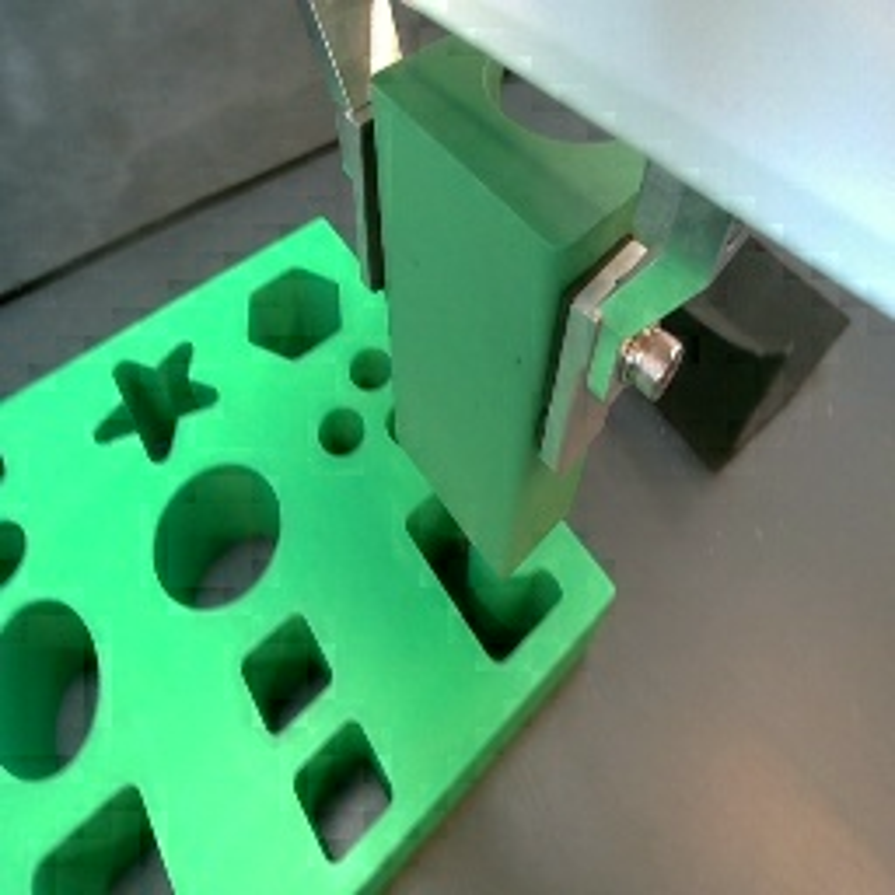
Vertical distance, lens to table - 25.4 cm.
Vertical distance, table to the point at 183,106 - 4.3 cm.
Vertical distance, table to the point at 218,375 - 4.9 cm.
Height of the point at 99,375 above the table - 4.9 cm.
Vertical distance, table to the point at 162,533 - 4.4 cm.
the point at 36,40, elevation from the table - 8.0 cm.
